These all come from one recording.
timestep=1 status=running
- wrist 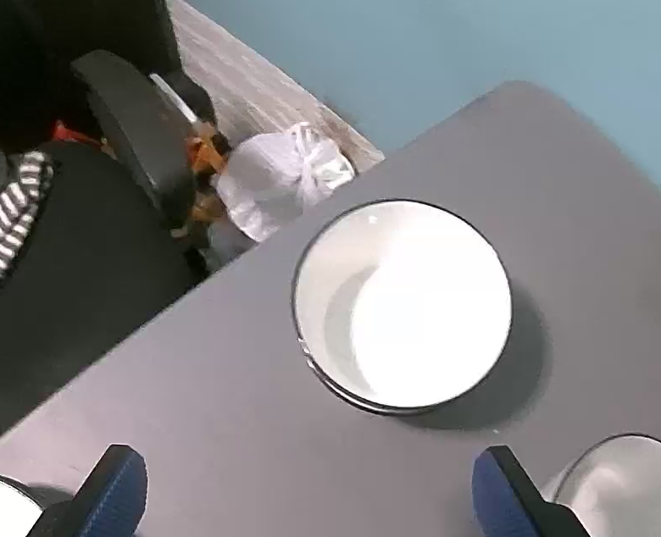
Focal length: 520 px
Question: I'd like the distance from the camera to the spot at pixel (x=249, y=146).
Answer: 75.8 cm

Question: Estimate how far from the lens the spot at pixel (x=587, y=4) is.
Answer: 32.5 cm

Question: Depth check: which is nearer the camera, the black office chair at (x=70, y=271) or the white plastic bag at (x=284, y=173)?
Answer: the black office chair

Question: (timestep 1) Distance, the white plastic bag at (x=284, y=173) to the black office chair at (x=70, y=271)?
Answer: 33.3 cm

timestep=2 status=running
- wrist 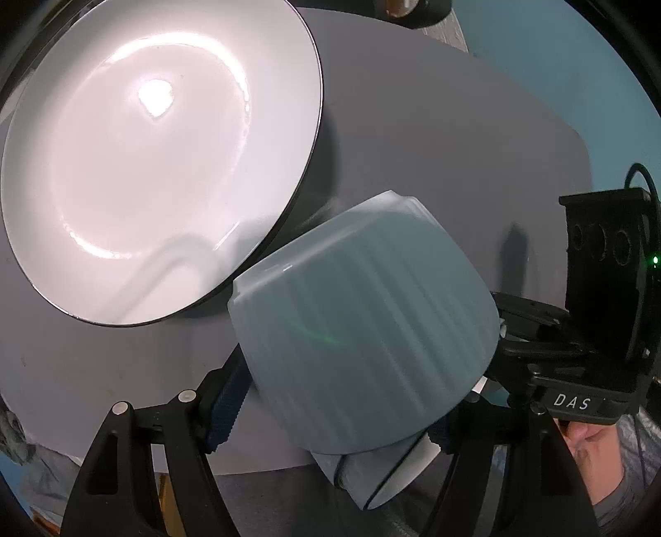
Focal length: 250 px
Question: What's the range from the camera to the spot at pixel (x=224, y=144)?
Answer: 10.6 cm

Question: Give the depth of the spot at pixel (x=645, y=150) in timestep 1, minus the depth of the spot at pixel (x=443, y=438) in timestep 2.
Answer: 30.0 cm

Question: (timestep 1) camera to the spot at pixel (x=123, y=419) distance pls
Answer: 28.3 cm

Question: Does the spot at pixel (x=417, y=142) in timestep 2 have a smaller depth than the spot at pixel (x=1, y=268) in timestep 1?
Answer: yes

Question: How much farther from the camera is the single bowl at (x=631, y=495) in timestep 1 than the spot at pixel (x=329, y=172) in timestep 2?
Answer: 10.4 cm

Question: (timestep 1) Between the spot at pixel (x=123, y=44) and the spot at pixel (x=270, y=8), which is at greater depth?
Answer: the spot at pixel (x=123, y=44)

